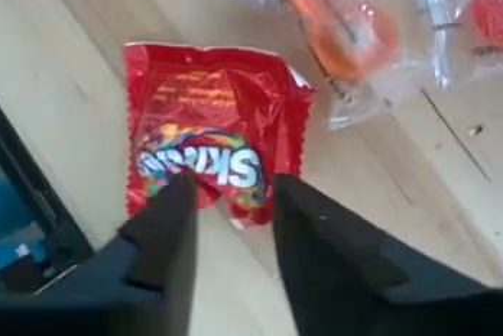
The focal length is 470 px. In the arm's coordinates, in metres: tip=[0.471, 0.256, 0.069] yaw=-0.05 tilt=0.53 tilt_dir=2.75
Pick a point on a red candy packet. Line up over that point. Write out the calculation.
Red candy packet: pixel (218, 99)
Going straight down, the gripper lands at: (305, 152)
Gap right in the image ≈ -0.029 m
Gap up in the image ≈ 0.016 m
Image right, in the arm's axes = (cos(yaw), sin(yaw)) = (cos(-0.05), sin(-0.05)) = (0.999, -0.050)
Image up, in the arm's axes = (-sin(yaw), cos(yaw)) = (0.050, 0.999)
Move = gap right · image right + gap up · image up = -0.029 · (0.999, -0.050) + 0.016 · (0.050, 0.999) = (-0.028, 0.017) m
Target = tip + move = (0.471, 0.256) + (-0.028, 0.017) = (0.443, 0.273) m
Distance to move = √((-0.028)² + 0.017²) = 0.033 m
Lined up to begin with (within 0.02 m)? 0.033 ≥ 0.02, so no
